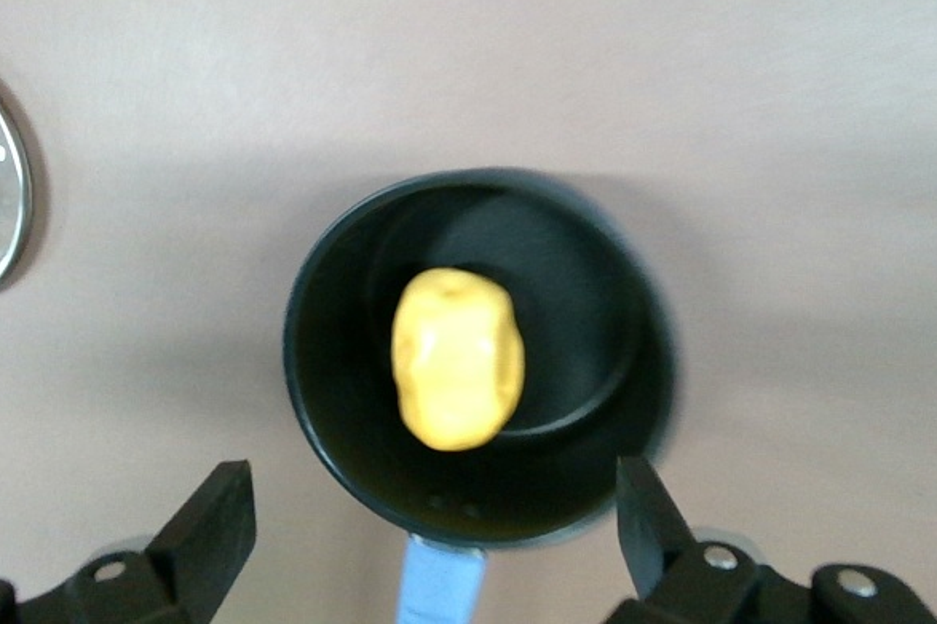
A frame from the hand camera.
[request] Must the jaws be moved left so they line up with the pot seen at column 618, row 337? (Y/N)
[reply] N
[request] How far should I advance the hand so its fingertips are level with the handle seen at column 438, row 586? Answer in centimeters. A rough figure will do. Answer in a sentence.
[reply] The handle seen at column 438, row 586 lies ahead of the gripper tips, along the gripper axis, by 10 centimeters.
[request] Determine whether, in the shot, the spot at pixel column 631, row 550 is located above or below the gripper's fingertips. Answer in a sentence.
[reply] The spot at pixel column 631, row 550 appears below the gripper's fingertips in the shot.
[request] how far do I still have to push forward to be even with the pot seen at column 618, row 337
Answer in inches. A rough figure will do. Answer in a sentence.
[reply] Only counting the approach direction, the pot seen at column 618, row 337 is forward of the fingertip plane by 6 inches.
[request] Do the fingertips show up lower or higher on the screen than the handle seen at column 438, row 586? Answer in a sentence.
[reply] The fingertips are higher in the image.
